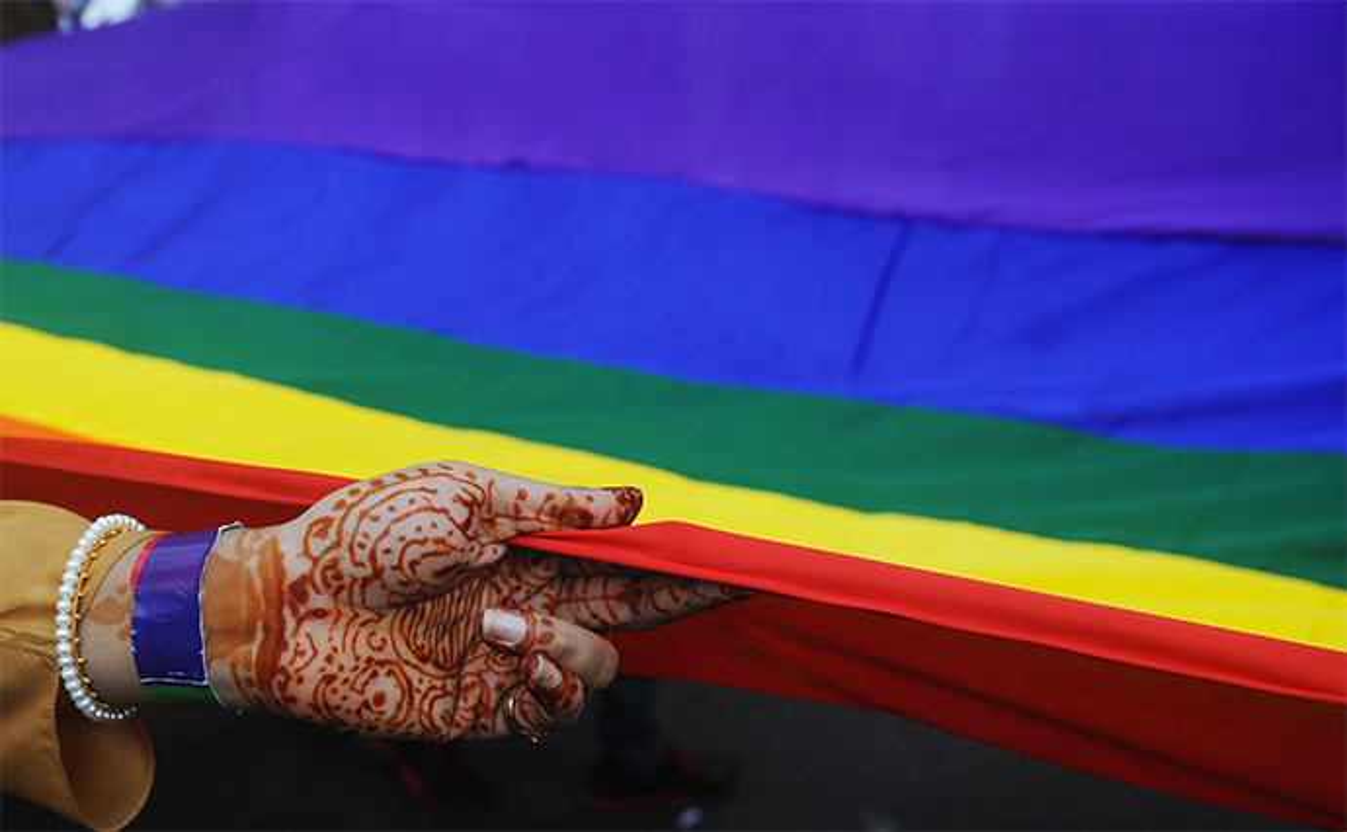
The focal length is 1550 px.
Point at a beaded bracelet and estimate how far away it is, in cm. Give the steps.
Location: (75, 614)
Edges: (81, 711), (98, 518)
Size in the image = √((98 - 81)² + (711 - 518)²) = 194 px
Physical size ≈ 6.5 cm
Distance = focal length · physical size / size in the image = 1550 · 6.5 / 194 = 51.9 cm
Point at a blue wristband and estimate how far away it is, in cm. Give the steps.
Location: (172, 618)
Edges: (170, 702), (172, 536)
Size in the image = √((172 - 170)² + (702 - 536)²) = 166 px
Physical size ≈ 5.5 cm
Distance = focal length · physical size / size in the image = 1550 · 5.5 / 166 = 51.4 cm
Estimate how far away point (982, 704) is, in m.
0.55
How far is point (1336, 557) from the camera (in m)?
0.58
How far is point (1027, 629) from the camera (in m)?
0.50
